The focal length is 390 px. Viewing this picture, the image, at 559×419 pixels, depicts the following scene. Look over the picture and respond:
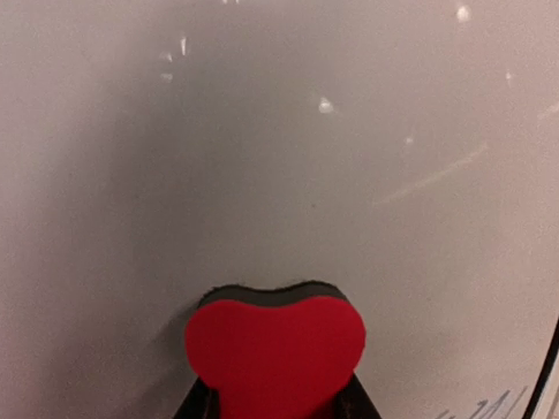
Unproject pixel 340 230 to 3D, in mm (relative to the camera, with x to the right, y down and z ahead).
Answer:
(14, 5, 92)

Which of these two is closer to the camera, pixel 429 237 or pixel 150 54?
pixel 150 54

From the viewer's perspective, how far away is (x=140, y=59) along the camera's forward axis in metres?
0.072

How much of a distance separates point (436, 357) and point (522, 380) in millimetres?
57

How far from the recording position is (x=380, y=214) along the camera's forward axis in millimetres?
91

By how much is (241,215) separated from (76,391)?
0.269 ft

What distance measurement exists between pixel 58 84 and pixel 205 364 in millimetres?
68

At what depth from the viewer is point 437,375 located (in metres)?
0.119

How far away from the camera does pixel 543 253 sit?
0.104 metres

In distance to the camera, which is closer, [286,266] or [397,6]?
[397,6]

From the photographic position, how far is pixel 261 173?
8.4 cm

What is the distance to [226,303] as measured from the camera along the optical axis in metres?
0.079

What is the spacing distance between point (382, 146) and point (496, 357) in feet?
0.310

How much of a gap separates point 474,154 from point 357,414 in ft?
0.217

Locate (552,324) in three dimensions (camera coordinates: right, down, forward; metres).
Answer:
(0.102, 0.045, 0.119)

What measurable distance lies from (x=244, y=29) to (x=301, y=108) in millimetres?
20

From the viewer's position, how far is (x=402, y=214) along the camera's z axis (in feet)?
0.303

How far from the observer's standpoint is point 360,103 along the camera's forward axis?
81 mm

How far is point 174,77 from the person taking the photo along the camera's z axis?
0.245 feet

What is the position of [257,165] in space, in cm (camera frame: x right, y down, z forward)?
(-0.5, -0.9, 8.4)
